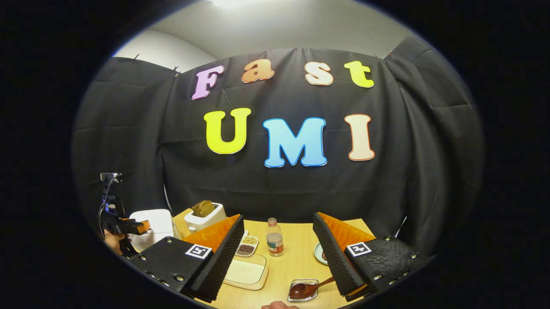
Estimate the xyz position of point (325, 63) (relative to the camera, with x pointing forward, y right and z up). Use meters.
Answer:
(0.778, 0.368, 0.772)

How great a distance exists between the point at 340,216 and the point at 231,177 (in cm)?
73.8

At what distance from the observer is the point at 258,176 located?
32.02 inches

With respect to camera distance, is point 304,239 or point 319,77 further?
point 319,77

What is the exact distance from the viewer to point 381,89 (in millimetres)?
678

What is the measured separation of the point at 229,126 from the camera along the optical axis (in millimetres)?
843

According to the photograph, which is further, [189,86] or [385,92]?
[189,86]

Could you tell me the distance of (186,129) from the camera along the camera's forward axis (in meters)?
0.833

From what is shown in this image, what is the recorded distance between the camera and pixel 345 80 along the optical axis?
74.9cm

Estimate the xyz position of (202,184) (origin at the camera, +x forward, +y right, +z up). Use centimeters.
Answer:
(86.9, -50.6, -23.5)

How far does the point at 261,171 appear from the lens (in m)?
0.812

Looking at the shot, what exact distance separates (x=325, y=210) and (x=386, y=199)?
1.381 feet

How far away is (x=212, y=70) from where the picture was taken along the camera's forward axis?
0.823 metres

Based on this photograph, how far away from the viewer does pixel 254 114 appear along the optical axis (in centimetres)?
82.4

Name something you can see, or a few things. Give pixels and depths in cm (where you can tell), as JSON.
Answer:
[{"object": "cooker", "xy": [154, 224]}, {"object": "small shallow holder", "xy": [310, 296]}, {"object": "wooden table", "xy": [298, 241], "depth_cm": 51.3}]

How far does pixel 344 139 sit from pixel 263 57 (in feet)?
2.966

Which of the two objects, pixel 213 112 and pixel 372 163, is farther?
pixel 213 112

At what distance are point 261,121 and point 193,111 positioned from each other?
0.512 metres
